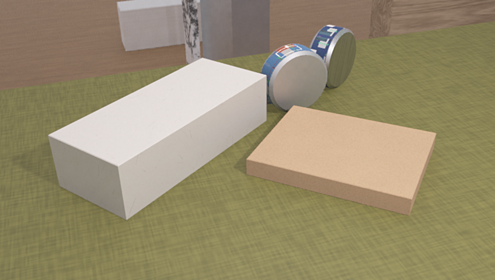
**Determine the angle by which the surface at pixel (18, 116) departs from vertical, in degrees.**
90

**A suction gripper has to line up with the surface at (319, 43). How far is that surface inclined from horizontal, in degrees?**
47

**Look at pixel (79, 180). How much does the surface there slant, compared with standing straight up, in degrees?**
0

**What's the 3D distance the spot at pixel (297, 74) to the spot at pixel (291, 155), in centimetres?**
14.0

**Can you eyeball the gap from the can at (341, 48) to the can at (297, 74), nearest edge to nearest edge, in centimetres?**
0.6

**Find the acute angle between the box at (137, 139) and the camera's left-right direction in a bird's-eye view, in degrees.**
54

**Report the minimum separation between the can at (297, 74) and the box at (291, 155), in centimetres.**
1.1

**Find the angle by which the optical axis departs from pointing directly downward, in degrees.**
59

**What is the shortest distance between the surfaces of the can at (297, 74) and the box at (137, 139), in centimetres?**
0.6

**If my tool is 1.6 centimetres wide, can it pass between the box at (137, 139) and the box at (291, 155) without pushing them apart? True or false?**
True.

